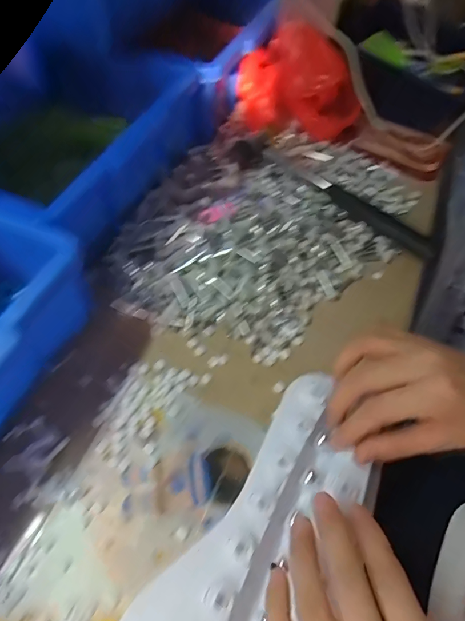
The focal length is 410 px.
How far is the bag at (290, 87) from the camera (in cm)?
46.3
